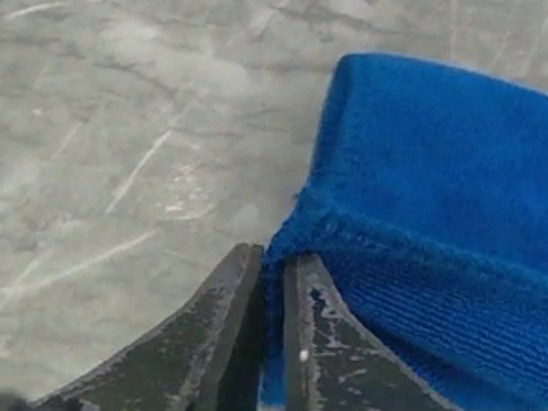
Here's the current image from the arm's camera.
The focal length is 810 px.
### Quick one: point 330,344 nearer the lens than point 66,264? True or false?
True.

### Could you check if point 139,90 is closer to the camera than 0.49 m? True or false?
True.

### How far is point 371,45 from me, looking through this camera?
The distance from the camera to point 371,45 is 0.254 m.

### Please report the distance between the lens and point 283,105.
In this image, the depth of point 283,105 is roughly 0.246 m.

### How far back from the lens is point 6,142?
In this image, the depth of point 6,142 is roughly 0.240 m.

